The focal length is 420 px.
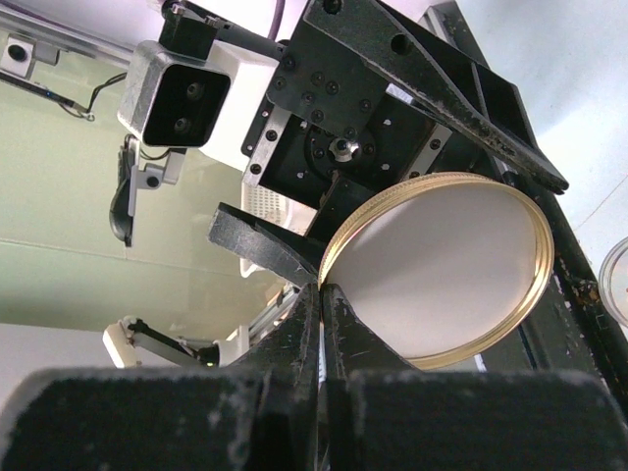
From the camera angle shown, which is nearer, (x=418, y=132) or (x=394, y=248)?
(x=394, y=248)

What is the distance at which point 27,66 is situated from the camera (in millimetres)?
669

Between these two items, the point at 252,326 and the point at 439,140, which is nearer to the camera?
the point at 439,140

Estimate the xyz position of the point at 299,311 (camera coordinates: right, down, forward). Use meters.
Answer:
(-0.004, 0.020, 0.110)

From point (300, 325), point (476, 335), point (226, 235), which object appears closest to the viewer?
point (300, 325)

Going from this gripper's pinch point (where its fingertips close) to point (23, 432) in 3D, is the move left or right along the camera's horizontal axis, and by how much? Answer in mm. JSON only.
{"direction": "left", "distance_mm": 25}

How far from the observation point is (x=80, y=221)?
158.4 centimetres

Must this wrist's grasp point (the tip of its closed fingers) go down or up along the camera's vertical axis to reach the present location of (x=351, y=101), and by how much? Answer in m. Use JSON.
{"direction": "up", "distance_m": 0.082}

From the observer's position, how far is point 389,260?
14.5 cm

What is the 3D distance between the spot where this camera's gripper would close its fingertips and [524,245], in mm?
75

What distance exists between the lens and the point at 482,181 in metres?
0.131

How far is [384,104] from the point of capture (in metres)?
0.216

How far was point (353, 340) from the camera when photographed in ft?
0.296

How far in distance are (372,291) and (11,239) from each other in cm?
185.0

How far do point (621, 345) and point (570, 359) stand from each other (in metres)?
0.045

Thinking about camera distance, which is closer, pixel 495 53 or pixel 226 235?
pixel 226 235

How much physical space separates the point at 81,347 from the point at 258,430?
7.062ft

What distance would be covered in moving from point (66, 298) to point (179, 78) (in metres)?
1.984

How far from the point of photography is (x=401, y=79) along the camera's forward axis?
0.167 meters

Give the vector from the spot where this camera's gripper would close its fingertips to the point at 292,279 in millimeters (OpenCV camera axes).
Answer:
(-14, 4, 65)

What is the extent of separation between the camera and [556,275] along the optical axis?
42.6 cm

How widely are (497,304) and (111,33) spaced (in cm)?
74.1

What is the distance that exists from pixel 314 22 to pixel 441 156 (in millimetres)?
98

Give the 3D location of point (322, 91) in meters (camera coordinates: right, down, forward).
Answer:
(0.004, -0.068, 0.200)

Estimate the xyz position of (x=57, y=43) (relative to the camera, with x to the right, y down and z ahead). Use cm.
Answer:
(-40.4, -30.2, 66.9)

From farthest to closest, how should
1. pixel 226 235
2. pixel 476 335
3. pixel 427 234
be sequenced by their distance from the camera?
pixel 226 235 → pixel 476 335 → pixel 427 234

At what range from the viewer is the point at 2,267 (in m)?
1.688
